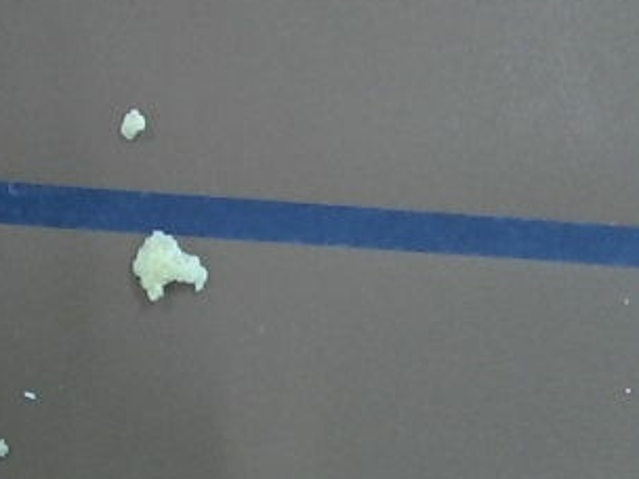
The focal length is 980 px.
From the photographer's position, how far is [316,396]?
0.221 m

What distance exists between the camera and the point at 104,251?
21.8cm

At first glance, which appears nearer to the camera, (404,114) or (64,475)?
(64,475)

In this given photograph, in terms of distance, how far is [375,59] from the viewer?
0.789ft

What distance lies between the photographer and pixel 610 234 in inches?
9.60

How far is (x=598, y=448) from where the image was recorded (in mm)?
232

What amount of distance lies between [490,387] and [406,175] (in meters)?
0.053

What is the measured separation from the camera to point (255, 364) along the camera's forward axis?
220 millimetres

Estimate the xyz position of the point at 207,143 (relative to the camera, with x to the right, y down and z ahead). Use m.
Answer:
(-0.026, -0.022, 0.228)

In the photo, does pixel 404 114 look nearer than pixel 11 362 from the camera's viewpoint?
No

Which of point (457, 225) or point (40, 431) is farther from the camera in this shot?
point (457, 225)

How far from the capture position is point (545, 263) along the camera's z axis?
9.41 inches

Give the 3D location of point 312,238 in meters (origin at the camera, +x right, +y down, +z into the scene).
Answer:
(-0.002, 0.000, 0.228)

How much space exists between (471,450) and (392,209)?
5.9 centimetres

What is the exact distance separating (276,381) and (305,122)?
61 mm

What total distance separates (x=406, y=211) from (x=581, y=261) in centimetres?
4.3

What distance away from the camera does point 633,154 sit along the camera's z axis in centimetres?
24.9

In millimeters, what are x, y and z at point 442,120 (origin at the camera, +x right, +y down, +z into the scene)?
(29, -28, 241)

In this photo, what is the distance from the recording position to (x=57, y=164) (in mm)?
219

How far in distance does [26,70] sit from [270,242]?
0.227 ft

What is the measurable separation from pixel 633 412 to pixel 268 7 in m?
0.128
